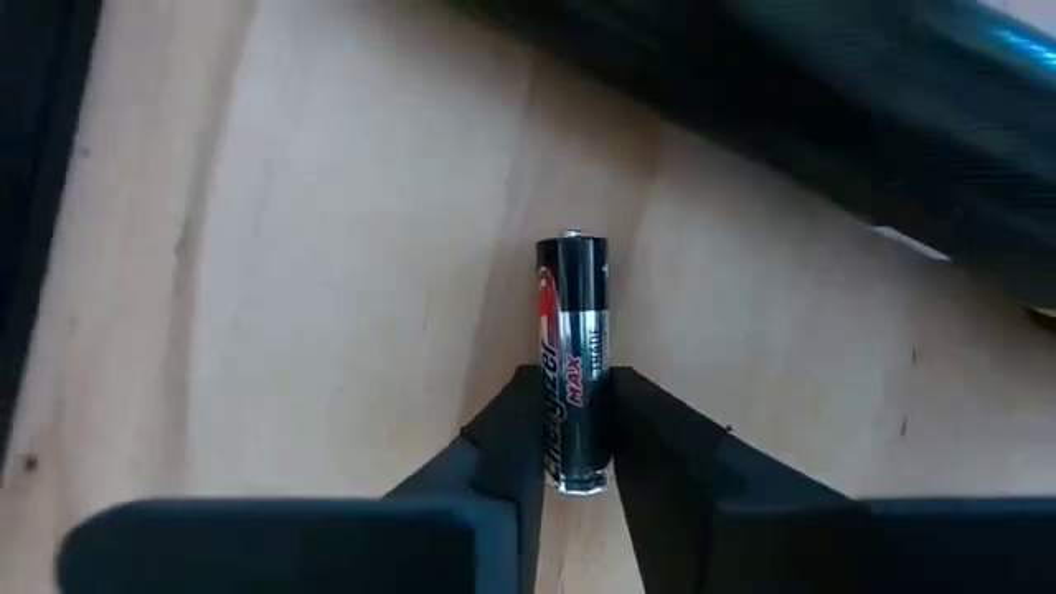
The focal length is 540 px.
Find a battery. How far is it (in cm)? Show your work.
Pixel: (570, 254)
Edge pixels: (571, 230), (579, 494)
Size in pixels = sqrt((579 - 571)^2 + (494 - 230)^2) = 264 px
Actual size: about 5.0 cm
Depth = focal length * actual size / size in pixels = 540 * 5.0 / 264 = 10.2 cm
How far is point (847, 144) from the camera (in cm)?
8.9
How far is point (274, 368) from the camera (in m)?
0.118
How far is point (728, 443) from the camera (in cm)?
7.2
